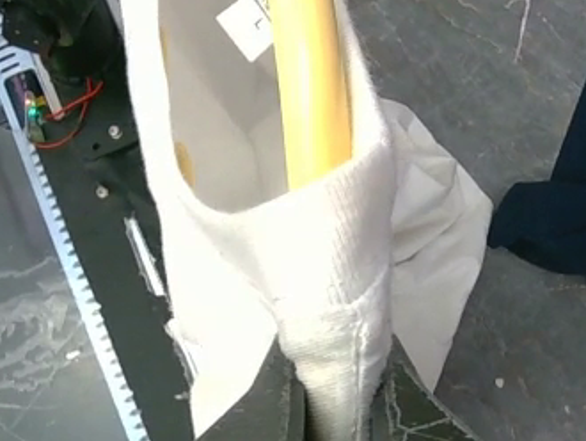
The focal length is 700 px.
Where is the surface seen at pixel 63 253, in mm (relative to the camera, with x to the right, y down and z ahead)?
(-187, 28, 584)

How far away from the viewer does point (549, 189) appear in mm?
534

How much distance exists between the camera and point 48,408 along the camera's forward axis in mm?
547

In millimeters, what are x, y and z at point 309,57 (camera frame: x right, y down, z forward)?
(3, -24, 104)

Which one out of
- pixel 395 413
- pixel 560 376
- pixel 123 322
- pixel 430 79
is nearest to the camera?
pixel 395 413

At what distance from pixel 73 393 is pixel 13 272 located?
0.114 meters

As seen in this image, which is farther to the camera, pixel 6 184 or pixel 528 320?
pixel 6 184

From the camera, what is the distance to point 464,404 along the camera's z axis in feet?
1.696

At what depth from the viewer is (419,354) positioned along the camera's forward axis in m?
0.531

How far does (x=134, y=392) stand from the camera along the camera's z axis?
1.782 ft

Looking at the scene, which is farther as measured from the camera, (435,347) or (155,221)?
(155,221)

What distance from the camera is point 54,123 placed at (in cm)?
61.4

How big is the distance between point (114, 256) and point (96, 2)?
19.5 cm

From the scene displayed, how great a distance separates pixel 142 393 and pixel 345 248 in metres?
0.477

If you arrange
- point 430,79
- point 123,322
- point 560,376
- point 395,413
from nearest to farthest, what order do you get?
1. point 395,413
2. point 560,376
3. point 123,322
4. point 430,79

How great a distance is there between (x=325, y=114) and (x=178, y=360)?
18.43 inches

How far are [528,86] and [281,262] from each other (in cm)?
54.2

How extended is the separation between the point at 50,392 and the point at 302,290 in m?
0.503

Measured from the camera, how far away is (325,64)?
0.104 meters

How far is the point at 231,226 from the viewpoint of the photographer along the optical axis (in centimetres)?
10.5

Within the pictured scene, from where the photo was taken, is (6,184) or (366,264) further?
(6,184)

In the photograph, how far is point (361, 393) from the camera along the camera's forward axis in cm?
10.2

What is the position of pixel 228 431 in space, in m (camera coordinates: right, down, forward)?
(-0.009, 0.028, 0.091)
